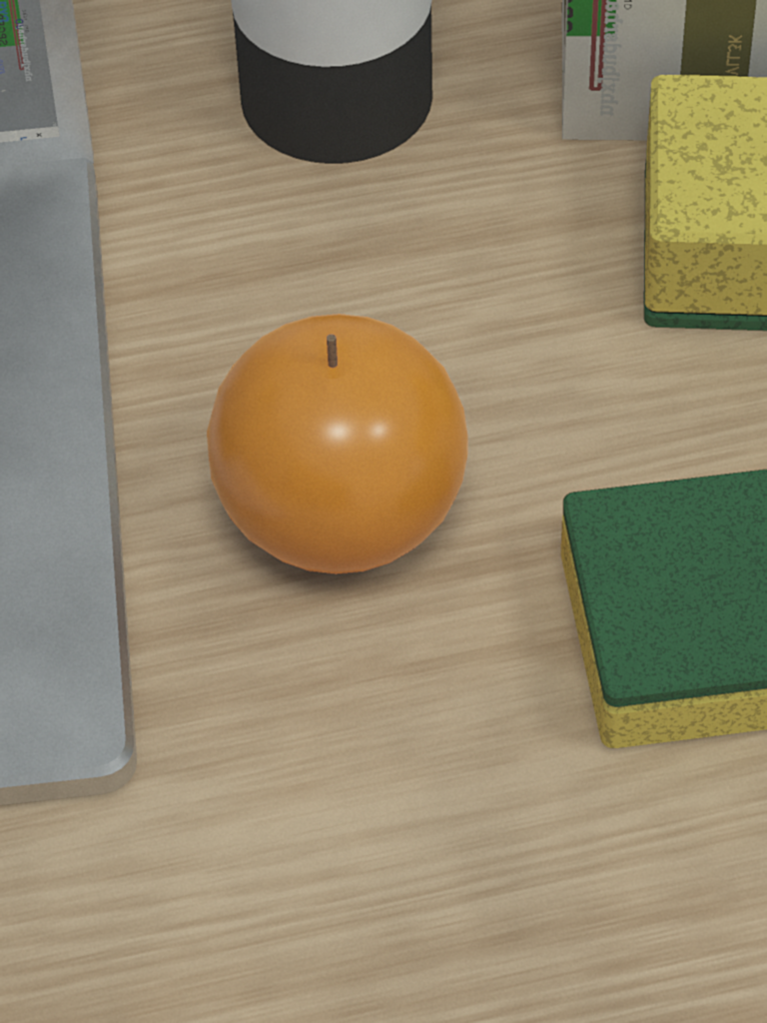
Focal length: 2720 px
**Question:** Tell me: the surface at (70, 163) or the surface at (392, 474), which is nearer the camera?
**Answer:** It looks like the surface at (392, 474) is nearer.

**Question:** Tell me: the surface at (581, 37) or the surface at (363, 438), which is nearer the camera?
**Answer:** It looks like the surface at (363, 438) is nearer.

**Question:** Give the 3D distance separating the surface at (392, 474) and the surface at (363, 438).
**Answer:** Looks like 0.5 in.

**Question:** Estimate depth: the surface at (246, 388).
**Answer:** About 27.6 in.

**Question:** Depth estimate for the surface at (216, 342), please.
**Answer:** Close to 31.0 in.

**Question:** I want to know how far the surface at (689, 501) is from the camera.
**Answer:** Roughly 28.1 in from the viewpoint.

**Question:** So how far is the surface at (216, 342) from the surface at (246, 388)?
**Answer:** Roughly 3.5 in in a straight line.

